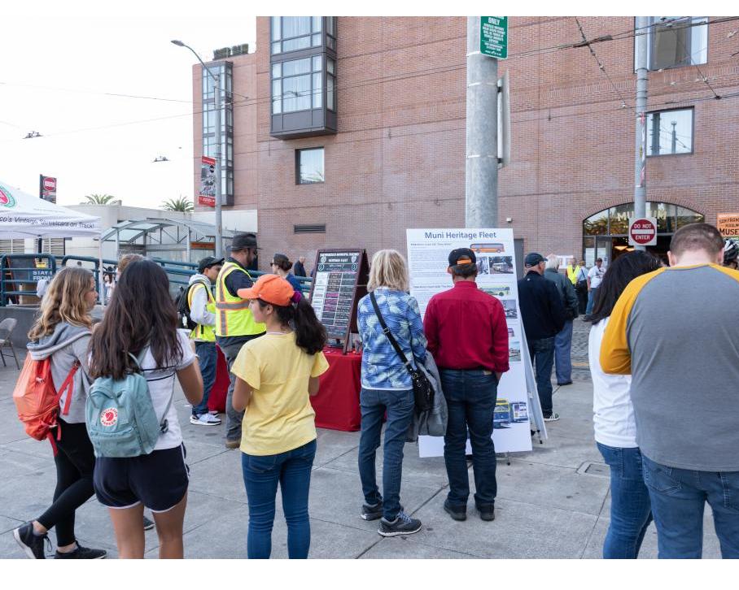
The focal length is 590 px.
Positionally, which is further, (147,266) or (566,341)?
(566,341)

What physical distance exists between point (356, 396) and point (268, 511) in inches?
121

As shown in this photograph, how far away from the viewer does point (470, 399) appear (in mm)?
4005

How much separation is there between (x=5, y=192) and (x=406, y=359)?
8.02m

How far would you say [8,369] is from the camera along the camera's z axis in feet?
31.0

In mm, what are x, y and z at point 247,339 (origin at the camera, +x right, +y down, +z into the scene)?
(-1169, 422, 5612)

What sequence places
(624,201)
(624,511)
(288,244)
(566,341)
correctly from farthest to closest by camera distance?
(288,244) → (624,201) → (566,341) → (624,511)

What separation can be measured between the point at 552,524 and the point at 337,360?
2739mm

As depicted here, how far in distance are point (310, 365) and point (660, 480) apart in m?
1.68

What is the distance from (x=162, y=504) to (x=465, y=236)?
360 cm

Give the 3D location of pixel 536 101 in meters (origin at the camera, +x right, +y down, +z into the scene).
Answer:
(6.02, -6.99, 21.09)

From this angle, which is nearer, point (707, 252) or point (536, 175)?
point (707, 252)

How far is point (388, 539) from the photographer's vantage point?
3759mm

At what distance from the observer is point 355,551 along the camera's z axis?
360cm

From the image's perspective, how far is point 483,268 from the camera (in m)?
5.41

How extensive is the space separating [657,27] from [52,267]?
61.1ft

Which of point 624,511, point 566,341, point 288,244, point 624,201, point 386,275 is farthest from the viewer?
point 288,244

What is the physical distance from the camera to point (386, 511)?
3.78m

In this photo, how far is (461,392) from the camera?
400 centimetres

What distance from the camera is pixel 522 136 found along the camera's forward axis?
21.5 meters

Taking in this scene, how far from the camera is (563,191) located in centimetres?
2072

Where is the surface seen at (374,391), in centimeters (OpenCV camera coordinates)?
(3, 64, 391)

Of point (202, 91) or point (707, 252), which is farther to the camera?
point (202, 91)
